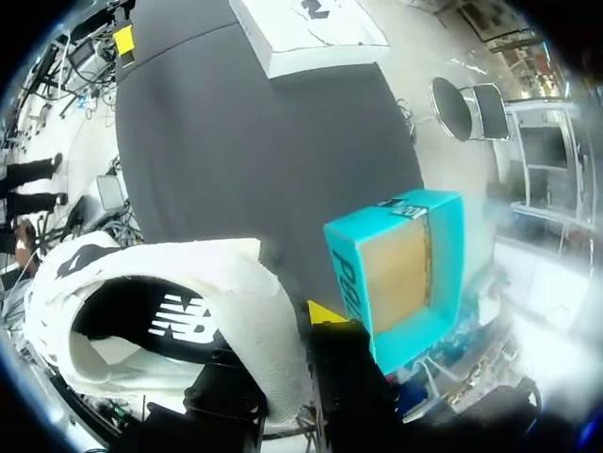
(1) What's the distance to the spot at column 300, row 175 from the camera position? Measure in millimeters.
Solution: 401 millimeters
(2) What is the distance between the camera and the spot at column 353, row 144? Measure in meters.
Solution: 0.405 meters
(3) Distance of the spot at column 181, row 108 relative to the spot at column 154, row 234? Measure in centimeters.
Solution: 29.1 centimeters
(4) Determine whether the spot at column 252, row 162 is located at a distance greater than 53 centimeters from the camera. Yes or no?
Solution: no
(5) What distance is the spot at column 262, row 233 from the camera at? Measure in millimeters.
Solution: 411 millimeters
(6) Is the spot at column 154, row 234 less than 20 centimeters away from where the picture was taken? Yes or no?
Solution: no
